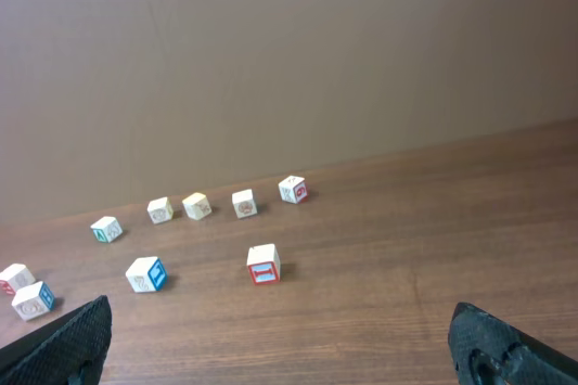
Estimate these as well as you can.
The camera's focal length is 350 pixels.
**Is the blue-faced cube at (148, 276) less than 0.18 m from the gripper's fingertips? Return JSON.**
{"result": false}

